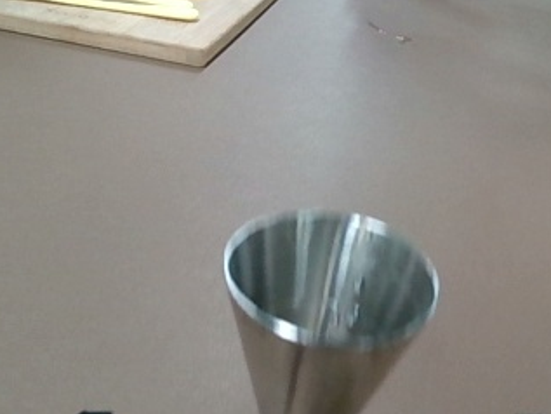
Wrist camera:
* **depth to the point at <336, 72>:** 62 cm
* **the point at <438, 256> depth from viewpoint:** 37 cm
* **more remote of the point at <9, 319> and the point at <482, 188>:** the point at <482, 188>
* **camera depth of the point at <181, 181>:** 41 cm
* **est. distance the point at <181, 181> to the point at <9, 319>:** 14 cm
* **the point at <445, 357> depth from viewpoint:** 30 cm
